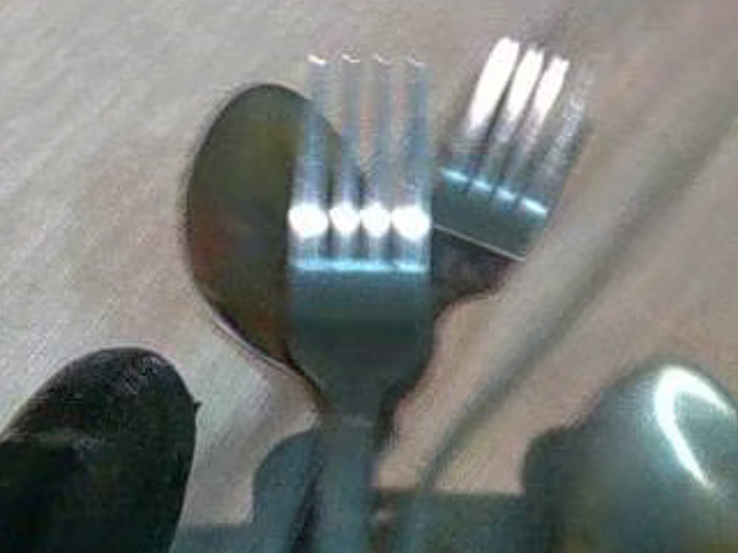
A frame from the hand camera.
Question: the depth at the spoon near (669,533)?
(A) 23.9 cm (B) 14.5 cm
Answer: B

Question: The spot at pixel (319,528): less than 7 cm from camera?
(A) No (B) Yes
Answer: A

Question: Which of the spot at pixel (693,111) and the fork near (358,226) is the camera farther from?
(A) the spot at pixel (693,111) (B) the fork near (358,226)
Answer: A

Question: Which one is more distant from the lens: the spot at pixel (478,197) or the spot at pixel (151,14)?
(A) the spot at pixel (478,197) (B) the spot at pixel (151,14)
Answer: B

